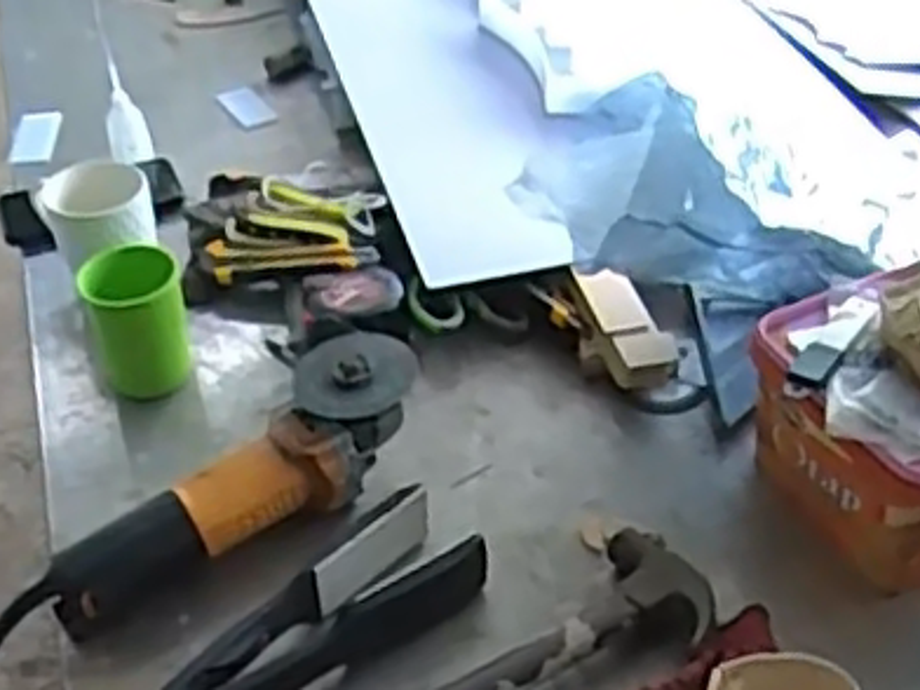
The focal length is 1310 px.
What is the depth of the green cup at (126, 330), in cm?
104.7
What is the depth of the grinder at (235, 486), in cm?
91.3
